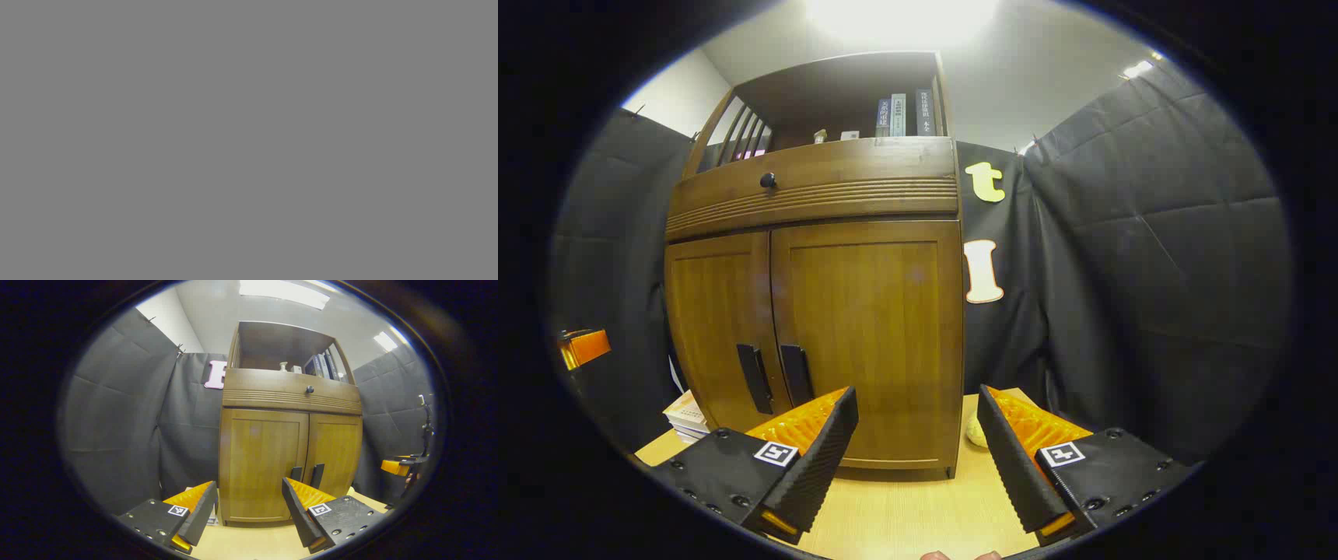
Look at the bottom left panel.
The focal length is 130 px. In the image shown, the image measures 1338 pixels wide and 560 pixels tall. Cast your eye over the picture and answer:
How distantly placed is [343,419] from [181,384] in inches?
38.01

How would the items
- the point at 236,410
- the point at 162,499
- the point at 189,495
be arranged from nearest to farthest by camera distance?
1. the point at 189,495
2. the point at 236,410
3. the point at 162,499

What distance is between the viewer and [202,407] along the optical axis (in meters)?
0.819

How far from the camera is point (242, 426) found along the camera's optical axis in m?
0.313

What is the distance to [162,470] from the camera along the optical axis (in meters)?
0.658

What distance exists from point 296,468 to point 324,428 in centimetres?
15.1

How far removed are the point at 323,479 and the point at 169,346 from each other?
1.453 meters

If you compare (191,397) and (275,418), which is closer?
(275,418)

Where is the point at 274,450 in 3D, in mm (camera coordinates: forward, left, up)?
(314, -67, -83)

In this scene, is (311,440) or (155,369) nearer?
(311,440)

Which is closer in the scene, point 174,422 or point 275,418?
point 275,418

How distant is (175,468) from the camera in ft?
2.239

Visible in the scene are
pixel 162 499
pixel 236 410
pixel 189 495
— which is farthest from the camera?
pixel 162 499

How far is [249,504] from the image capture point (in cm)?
30.6

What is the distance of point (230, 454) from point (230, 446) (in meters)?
0.023

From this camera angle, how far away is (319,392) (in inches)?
12.65

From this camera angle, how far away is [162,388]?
2.376 feet

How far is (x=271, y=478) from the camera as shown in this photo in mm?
311

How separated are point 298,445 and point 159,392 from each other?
3.010 ft

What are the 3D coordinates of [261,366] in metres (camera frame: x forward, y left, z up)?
(0.733, -0.085, 0.413)

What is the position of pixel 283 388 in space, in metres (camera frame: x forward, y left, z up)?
(0.321, -0.095, 0.106)

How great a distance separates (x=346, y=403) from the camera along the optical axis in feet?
1.034
